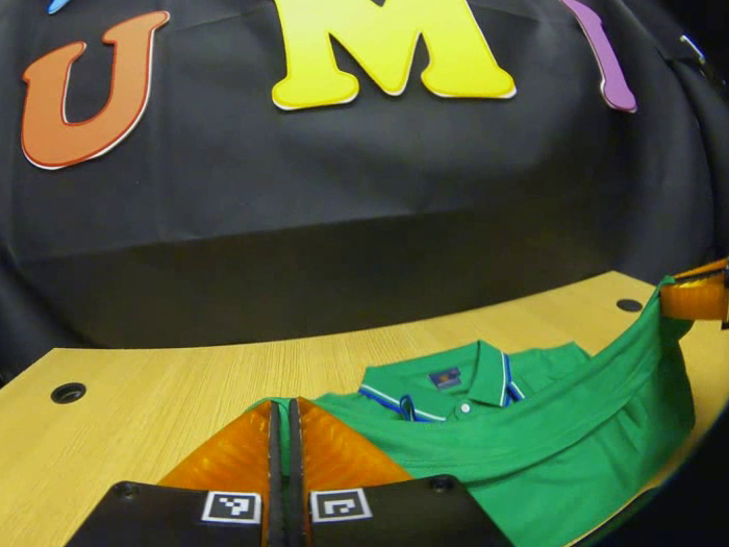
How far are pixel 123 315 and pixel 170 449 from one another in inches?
10.88

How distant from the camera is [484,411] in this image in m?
0.250

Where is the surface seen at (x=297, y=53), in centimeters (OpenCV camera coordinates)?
(-6.8, -32.2, 33.7)

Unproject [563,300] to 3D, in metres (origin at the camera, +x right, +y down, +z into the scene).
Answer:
(0.328, 0.050, 0.470)

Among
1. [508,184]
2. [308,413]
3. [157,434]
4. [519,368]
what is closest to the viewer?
[308,413]

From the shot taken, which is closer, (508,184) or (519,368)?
(519,368)

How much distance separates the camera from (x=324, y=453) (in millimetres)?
94

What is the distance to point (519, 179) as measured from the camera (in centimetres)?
42.4

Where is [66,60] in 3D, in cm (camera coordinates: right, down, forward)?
(-45.4, -40.5, 26.1)

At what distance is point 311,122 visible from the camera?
367 mm

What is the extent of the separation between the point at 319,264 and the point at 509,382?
274 millimetres

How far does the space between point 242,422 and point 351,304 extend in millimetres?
342

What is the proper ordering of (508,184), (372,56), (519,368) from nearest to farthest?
(519,368), (372,56), (508,184)

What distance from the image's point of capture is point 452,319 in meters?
0.474

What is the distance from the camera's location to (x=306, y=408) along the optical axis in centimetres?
12.6

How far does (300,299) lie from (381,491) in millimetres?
377

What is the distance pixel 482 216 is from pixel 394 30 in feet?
1.038

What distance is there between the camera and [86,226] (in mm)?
339

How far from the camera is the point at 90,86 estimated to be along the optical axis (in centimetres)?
29.1

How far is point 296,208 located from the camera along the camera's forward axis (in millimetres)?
389

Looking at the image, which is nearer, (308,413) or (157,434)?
(308,413)

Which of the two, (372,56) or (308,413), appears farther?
(372,56)

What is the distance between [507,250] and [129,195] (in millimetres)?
536
